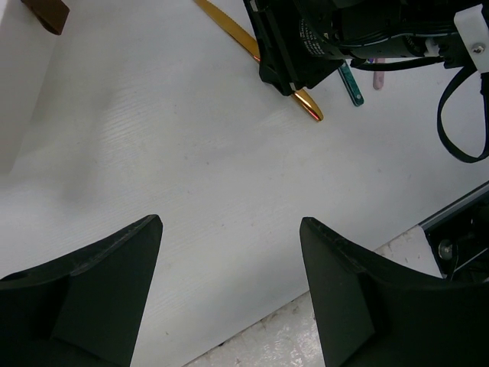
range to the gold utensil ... 0.352 m
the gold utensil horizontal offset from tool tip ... Left by 0.024 m
